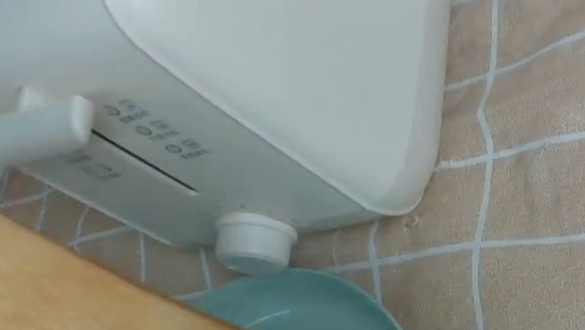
What's the depth to point (190, 40) (centimeters)? Return JSON.
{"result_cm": 28.1}
Depth to point (576, 226), please. I need it in centimeters. Return JSON.
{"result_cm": 33.3}
How far is point (434, 149) from me, looking through this camera (centimeters)? Return JSON.
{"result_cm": 36.9}
I'm trying to figure out if point (28, 315) or point (320, 266) is closer to the camera. Which? Return JSON.
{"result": "point (28, 315)"}
If I'm looking through this camera, how far away is point (293, 111) (centimeters)? Return JSON.
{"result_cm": 31.2}
From this vantage point, how far off is point (224, 254) (centimeters)? Return JSON.
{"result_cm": 36.5}
How far is point (434, 149) located from point (320, 266) (centimeters)? Return JSON.
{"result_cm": 7.2}
How far is it from point (224, 254) over to point (293, 111) (centimeters)? Return JSON.
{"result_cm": 7.7}
